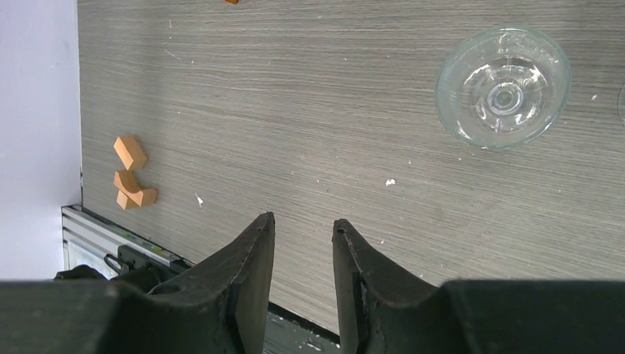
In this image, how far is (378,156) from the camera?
0.357m

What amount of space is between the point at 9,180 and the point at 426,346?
815 mm

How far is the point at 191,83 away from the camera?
48.0cm

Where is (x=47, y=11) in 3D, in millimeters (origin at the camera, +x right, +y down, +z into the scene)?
(-472, -296, 629)

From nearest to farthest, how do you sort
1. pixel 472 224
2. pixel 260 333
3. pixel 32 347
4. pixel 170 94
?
pixel 32 347
pixel 260 333
pixel 472 224
pixel 170 94

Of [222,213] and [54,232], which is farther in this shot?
[54,232]

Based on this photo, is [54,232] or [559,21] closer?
[559,21]

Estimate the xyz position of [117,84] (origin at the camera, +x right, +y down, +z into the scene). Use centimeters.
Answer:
(-31.3, -14.8, 56.8)

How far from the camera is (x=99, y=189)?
2.103 feet

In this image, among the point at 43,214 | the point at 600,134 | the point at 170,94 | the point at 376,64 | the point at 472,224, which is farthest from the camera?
the point at 43,214

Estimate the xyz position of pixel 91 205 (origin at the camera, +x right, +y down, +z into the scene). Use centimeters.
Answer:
(-41.8, 5.3, 66.5)

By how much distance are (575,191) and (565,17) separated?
13.2 cm

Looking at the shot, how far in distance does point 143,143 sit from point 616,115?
1.860 ft

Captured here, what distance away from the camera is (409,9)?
1.059ft

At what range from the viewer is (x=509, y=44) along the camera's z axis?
11.24 inches

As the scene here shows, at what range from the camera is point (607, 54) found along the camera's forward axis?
257 mm

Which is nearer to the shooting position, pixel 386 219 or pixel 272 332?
pixel 386 219

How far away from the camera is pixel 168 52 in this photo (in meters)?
0.495

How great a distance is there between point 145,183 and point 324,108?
344 mm

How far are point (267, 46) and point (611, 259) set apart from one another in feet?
1.233

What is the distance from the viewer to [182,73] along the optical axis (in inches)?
19.16

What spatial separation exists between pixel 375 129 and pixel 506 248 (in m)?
0.159

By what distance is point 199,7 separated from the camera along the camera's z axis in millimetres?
454
